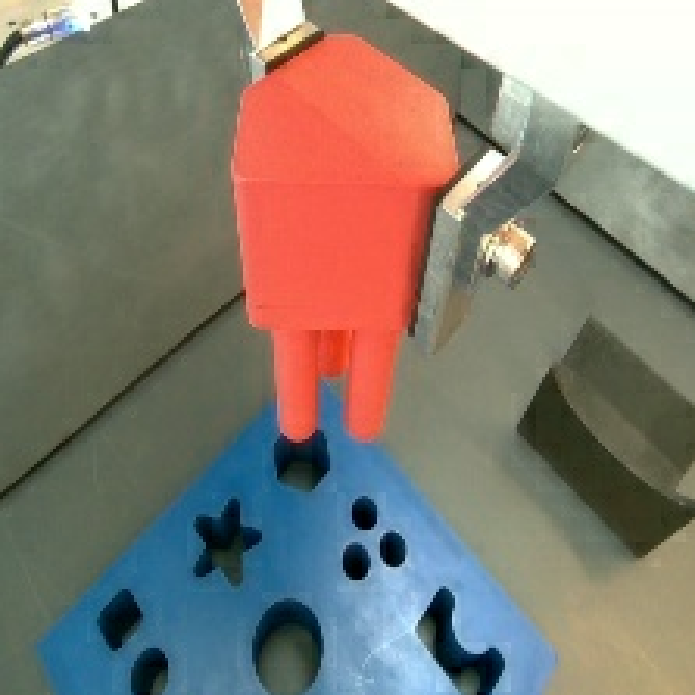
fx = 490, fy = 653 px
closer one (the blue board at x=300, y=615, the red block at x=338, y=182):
red block
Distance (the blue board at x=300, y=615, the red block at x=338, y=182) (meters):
0.275
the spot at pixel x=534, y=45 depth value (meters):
0.074
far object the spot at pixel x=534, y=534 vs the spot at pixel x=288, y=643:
spot at pixel x=534, y=534
